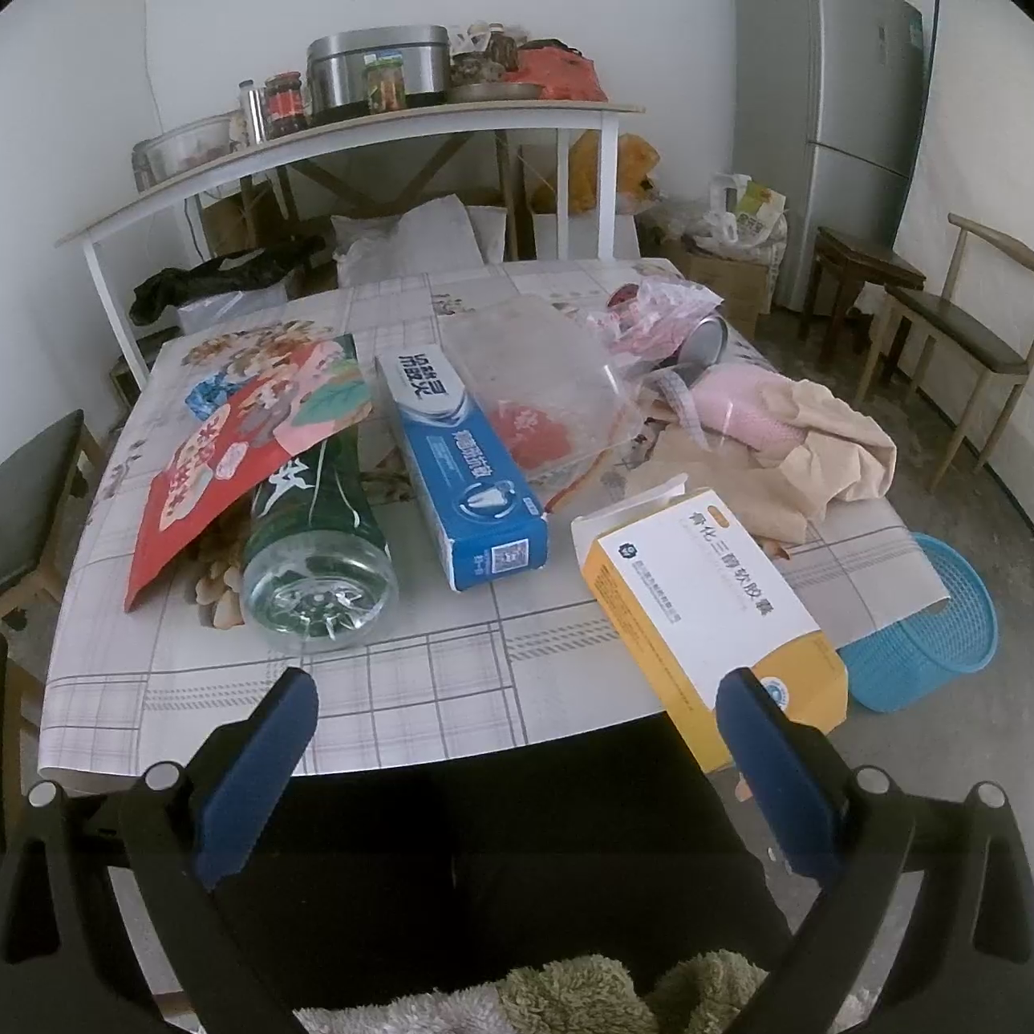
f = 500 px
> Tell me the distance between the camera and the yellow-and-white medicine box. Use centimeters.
Somewhere near 20.2 centimetres.
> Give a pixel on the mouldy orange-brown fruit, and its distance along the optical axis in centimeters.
There isn't a mouldy orange-brown fruit in this view.
